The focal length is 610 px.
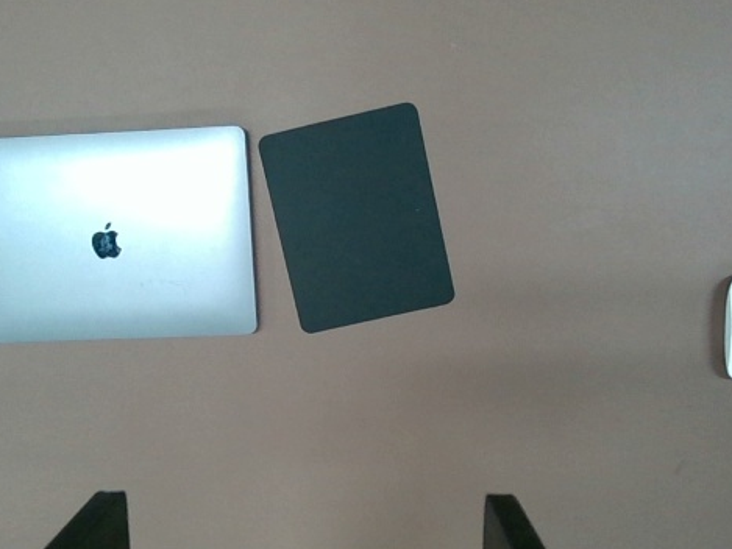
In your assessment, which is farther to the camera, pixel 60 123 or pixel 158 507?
pixel 158 507

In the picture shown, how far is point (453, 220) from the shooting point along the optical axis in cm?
62.6

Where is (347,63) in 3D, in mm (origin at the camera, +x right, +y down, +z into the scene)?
(-19, -210, 607)

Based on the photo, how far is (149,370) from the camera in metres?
0.64

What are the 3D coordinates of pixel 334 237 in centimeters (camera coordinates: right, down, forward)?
(-3.3, -3.7, 62.3)

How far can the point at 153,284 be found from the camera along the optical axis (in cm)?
61.8

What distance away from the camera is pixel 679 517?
0.67 meters

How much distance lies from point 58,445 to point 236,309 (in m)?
0.25

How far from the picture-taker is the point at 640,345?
2.117 ft

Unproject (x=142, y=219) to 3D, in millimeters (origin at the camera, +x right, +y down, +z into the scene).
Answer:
(-228, -56, 609)

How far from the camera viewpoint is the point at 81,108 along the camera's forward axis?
1.987 ft

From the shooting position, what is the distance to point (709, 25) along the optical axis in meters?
0.61

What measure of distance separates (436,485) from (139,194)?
0.44m

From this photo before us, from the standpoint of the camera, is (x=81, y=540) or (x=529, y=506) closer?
(x=81, y=540)

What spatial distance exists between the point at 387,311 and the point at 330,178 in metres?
0.15

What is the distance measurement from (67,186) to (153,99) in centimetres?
12.5

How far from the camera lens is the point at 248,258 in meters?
0.61

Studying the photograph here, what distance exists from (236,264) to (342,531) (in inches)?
12.45

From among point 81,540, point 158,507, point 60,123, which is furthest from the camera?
point 158,507

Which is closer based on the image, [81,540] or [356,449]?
[81,540]

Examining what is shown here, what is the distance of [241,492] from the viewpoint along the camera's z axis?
0.65 meters

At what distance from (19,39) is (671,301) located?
719mm

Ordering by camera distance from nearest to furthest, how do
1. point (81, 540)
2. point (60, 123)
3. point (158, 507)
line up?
1. point (81, 540)
2. point (60, 123)
3. point (158, 507)
